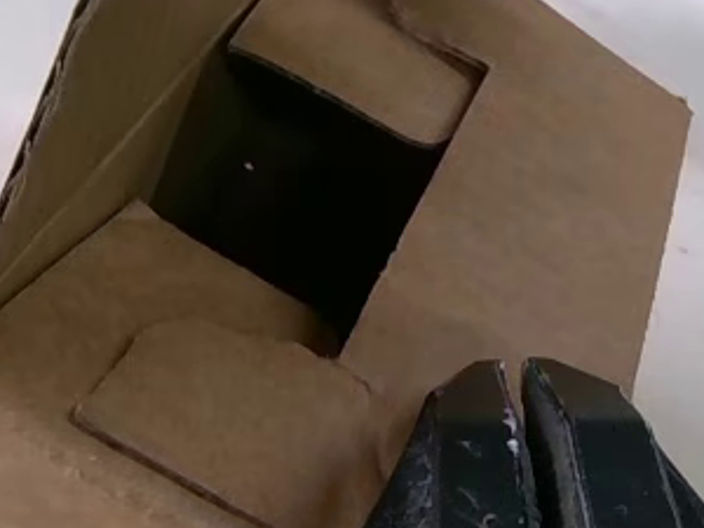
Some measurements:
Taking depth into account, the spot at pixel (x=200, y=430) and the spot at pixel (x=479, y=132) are 57 millimetres apart.
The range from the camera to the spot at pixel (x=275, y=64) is 123 millimetres.
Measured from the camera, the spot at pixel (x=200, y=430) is 92 millimetres away.
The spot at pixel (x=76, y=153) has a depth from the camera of 95 millimetres.
